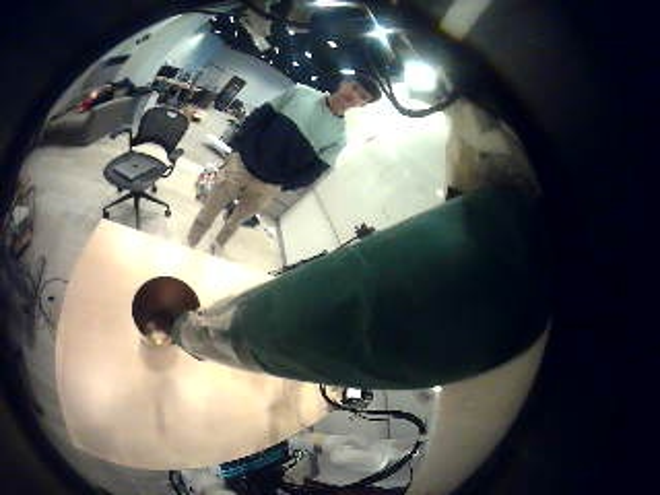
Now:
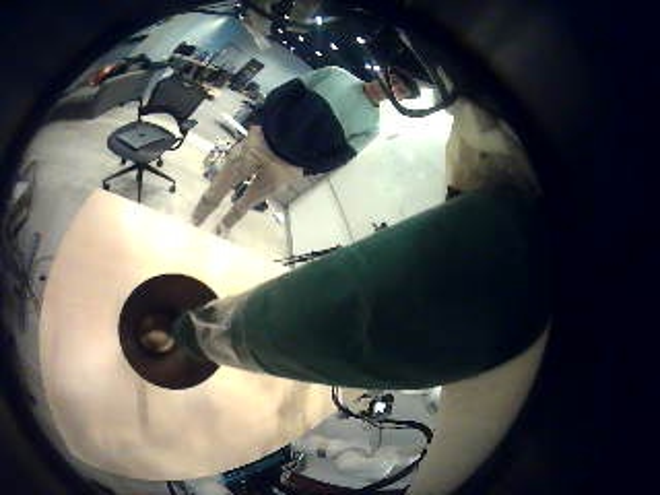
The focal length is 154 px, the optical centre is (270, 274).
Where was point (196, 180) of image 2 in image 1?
[189, 203]
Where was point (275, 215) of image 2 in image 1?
[267, 229]
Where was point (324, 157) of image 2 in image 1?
[299, 173]
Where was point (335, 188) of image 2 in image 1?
[321, 197]
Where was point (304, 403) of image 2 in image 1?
[298, 400]
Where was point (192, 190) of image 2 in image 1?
[186, 213]
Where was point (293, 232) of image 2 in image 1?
[285, 243]
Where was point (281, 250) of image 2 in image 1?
[274, 262]
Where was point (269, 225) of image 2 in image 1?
[263, 240]
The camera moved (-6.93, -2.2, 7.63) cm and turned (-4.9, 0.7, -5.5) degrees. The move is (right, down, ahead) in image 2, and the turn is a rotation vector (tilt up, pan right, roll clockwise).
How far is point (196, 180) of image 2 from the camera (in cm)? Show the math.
In image 1: (189, 203)
Lens distortion: too large to triangulate
Estimated depth ≈ 152.4 cm
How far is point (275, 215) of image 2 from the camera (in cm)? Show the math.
In image 1: (267, 229)
Lens distortion: small
Corrected for the turn = (267, 229) rotated by (4.9, -0.7, 5.5) degrees = (270, 214)
Parallax in x = 270 - 275 = -5 px, too small to triangulate
Estimated depth ≈ 230.3 cm
